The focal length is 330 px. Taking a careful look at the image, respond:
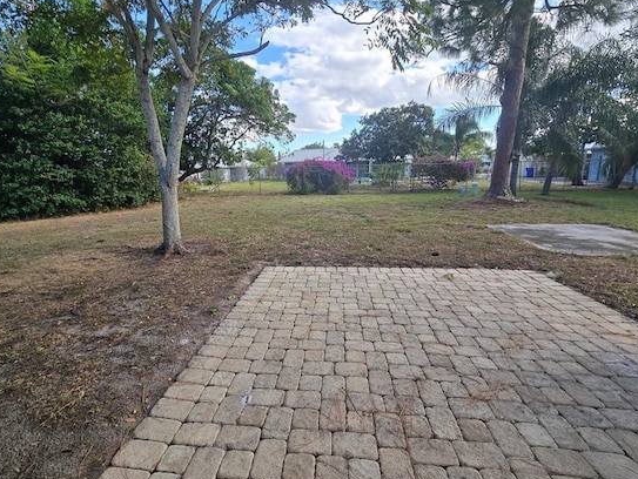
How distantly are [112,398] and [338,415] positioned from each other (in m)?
1.29

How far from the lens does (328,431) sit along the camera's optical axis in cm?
165

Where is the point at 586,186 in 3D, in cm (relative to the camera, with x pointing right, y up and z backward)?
(1667, 337, -2130)

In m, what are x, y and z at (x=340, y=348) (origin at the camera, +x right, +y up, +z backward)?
(0.15, -0.79, -2.45)

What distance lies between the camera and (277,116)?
62.8 ft

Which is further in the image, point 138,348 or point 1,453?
point 138,348

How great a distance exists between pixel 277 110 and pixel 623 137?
15.9 metres

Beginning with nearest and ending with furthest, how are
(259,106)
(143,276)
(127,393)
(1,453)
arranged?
1. (1,453)
2. (127,393)
3. (143,276)
4. (259,106)

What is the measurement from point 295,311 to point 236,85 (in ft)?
46.5

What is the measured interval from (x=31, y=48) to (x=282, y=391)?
11.2 m

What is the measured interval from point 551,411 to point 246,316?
87.1 inches

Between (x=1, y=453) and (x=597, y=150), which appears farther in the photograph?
(x=597, y=150)

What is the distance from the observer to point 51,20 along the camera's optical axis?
4717mm

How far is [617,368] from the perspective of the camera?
2.23 meters

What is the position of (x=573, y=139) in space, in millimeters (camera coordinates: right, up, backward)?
(9266, 3682, -12363)

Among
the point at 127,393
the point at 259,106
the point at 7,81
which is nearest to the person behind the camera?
the point at 127,393

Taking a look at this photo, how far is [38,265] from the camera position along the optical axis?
4.34 m

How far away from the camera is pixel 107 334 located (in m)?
2.59

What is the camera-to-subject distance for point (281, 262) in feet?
15.4

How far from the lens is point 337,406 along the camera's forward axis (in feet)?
5.99

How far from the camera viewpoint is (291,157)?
50.9 meters

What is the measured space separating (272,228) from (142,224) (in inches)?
129

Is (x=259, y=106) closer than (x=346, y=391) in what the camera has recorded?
No
